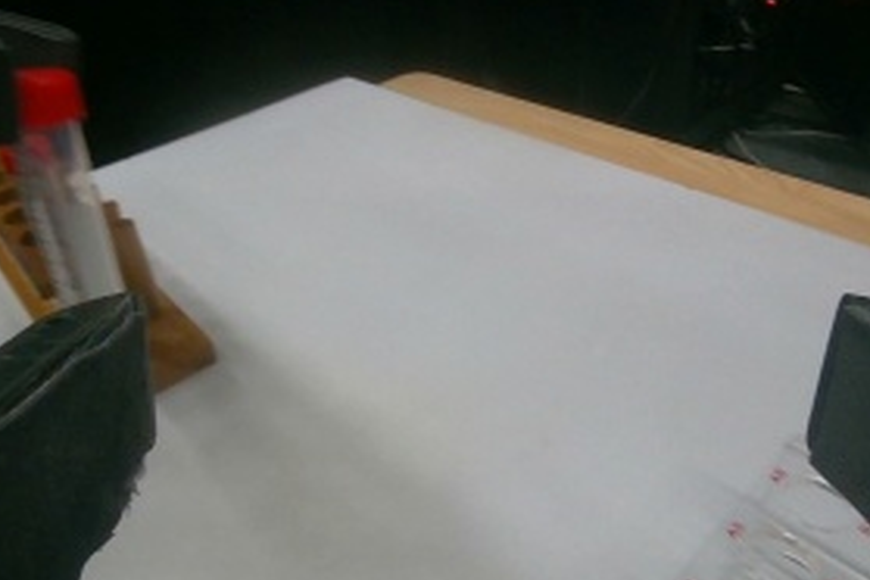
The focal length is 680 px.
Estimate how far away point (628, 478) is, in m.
0.282
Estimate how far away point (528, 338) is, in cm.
36.0
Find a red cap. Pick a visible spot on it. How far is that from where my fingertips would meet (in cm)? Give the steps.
Where the fingertips would meet: at (464, 319), depth ≈ 11.2 cm
Red cap: at (51, 104), depth ≈ 16.1 cm
Ahead = object depth - fingertip depth = 16.1 - 11.2 = 4.9 cm
Right of the fingertips ≈ -9.5 cm
Down from the fingertips ≈ -4.8 cm
Total distance = √(ahead² + right² + down²) = √(4.9² + (-9.5)² + (-4.8)²) = 11.7 cm
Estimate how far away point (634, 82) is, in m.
1.571
